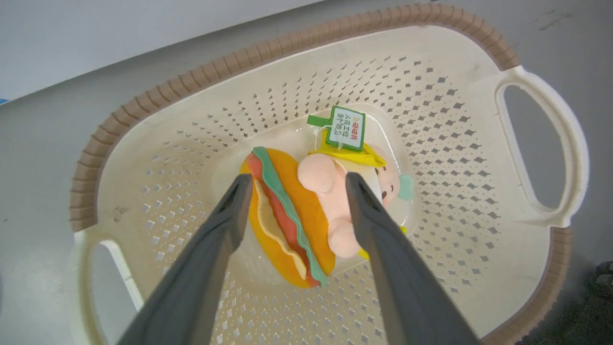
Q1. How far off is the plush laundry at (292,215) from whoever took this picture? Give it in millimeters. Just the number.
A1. 199

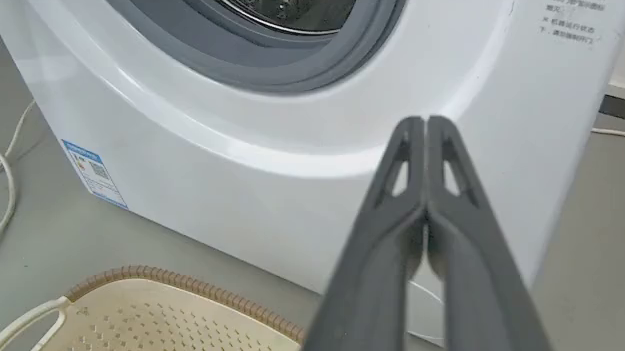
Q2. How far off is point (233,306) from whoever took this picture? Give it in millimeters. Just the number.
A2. 500

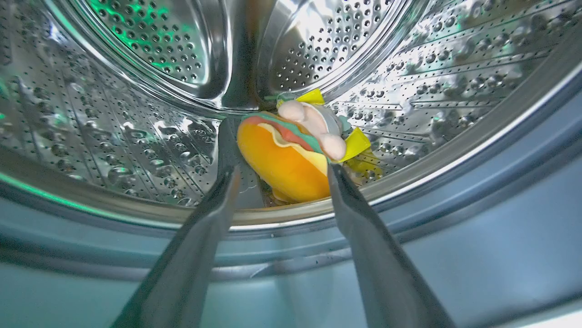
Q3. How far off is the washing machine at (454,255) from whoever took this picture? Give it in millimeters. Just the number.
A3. 128

